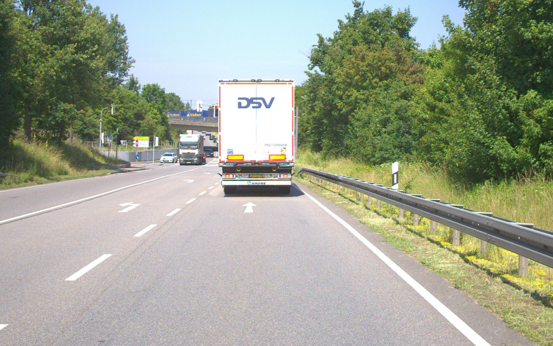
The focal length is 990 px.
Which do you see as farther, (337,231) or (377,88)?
(377,88)

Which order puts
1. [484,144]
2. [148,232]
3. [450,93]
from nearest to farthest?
[148,232] → [484,144] → [450,93]

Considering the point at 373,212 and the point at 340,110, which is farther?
the point at 340,110

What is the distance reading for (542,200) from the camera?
20436 mm

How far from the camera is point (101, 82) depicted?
73.6 metres

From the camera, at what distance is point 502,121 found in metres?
27.1

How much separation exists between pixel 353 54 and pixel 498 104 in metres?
49.5

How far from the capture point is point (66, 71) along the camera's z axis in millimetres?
68761

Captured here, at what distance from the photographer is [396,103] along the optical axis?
176 ft

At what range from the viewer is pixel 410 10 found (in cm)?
7779

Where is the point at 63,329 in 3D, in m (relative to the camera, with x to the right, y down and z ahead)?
(-1.82, 1.33, 8.51)

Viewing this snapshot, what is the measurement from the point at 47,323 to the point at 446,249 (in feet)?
25.0

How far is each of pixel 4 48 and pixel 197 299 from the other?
38.1 meters

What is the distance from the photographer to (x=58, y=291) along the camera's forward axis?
10.7m

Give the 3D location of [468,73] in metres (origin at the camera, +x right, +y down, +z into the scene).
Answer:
(5.78, -2.97, 29.85)

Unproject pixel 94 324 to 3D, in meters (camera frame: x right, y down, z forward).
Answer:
(-1.59, 1.32, 8.66)

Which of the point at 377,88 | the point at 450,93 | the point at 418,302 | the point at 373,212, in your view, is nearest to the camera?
the point at 418,302

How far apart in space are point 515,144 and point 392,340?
18.6 metres

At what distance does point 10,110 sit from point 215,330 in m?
42.6

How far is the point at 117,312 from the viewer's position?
9355 mm

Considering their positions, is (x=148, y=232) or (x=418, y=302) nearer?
(x=418, y=302)

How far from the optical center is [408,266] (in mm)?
13203

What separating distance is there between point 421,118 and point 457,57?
19940 millimetres
